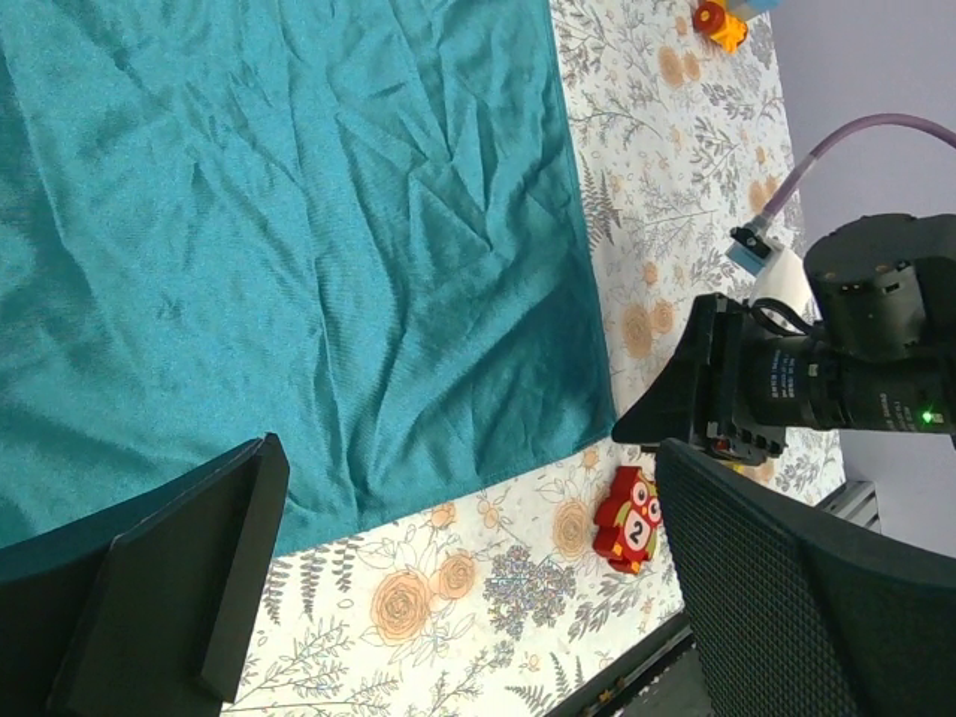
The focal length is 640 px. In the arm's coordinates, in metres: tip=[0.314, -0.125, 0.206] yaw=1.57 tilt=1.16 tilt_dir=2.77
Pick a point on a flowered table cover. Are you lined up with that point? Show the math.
Flowered table cover: at (456, 613)
Going straight down, the gripper lands at: (199, 454)
Offset right in the image: about 0.154 m
Offset up in the image: about -0.092 m
Image right, in the arm's axes = (cos(yaw), sin(yaw)) = (cos(1.57), sin(1.57)) = (0.001, 1.000)
Image up, in the arm's axes = (-sin(yaw), cos(yaw)) = (-1.000, 0.001)
Move = offset right * image right + offset up * image up = 0.154 * (0.001, 1.000) + (-0.092) * (-1.000, 0.001) = (0.092, 0.154) m
New position = tip + move = (0.314, -0.125) + (0.092, 0.154) = (0.406, 0.029) m
Length of the move = sqrt(0.092^2 + 0.154^2) = 0.179 m
Lined up (within 0.02 m)? 0.179 >= 0.02, so no
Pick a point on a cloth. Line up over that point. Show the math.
Cloth: at (209, 209)
Going straight down, the gripper lands at: (199, 454)
Offset right in the image: about -0.004 m
Offset up in the image: about 0.117 m
Image right, in the arm's axes = (cos(yaw), sin(yaw)) = (cos(1.57), sin(1.57)) = (0.001, 1.000)
Image up, in the arm's axes = (-sin(yaw), cos(yaw)) = (-1.000, 0.001)
Move = offset right * image right + offset up * image up = -0.004 * (0.001, 1.000) + 0.117 * (-1.000, 0.001) = (-0.117, -0.004) m
New position = tip + move = (0.314, -0.125) + (-0.117, -0.004) = (0.197, -0.129) m
Length of the move = sqrt((-0.117)^2 + (-0.004)^2) = 0.117 m
Already lined up (within 0.02 m)? 0.117 >= 0.02, so no
